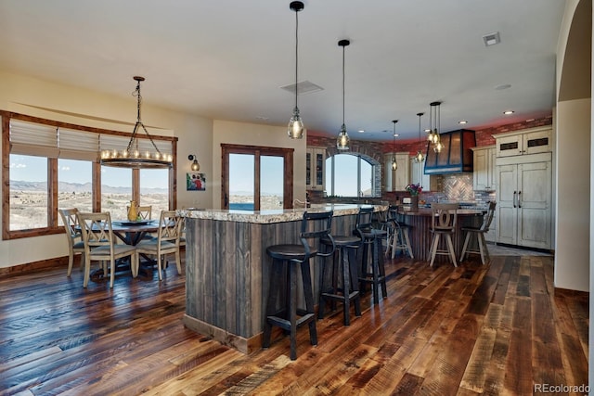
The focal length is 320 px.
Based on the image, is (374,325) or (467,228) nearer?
(374,325)

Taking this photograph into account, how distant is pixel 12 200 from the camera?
4547 millimetres

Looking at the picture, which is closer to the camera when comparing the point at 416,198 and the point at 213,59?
the point at 213,59

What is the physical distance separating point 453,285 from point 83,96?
239 inches

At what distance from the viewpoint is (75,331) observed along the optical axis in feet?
8.65

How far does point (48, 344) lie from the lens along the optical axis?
95.1 inches

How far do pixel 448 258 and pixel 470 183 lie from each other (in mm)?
3287

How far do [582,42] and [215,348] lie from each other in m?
3.73

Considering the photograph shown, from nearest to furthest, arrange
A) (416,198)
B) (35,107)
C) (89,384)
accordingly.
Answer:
1. (89,384)
2. (35,107)
3. (416,198)

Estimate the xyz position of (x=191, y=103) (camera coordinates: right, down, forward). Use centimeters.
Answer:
(-187, -168, 566)

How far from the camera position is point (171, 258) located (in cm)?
566

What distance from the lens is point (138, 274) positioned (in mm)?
4449

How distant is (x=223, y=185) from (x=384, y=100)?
3.81 metres

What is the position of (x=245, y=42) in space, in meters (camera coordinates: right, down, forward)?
(-0.54, -1.63, 3.33)

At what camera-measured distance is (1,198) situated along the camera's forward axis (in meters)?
4.38

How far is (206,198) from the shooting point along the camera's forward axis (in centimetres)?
688

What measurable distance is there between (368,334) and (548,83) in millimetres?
4459

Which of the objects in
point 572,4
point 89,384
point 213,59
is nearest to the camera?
point 89,384

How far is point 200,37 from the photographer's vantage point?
323 cm

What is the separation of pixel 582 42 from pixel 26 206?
677 centimetres

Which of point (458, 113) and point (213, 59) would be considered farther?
point (458, 113)

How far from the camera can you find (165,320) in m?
2.89

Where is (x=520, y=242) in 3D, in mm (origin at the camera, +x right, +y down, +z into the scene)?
(4587, 915, 6535)
